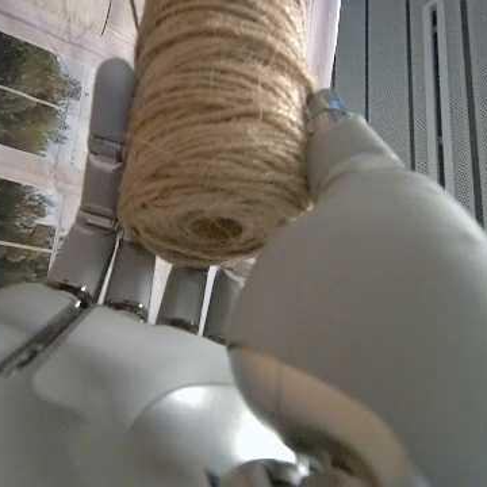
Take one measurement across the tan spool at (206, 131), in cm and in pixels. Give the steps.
True span ≈ 5.6 cm
Edge pixels: (129, 129), (306, 135)
Span in pixels = √((306 - 129)² + (135 - 129)²) = 177 px
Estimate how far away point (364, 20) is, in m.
1.568
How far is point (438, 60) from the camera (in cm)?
123.3
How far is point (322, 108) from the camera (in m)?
0.094
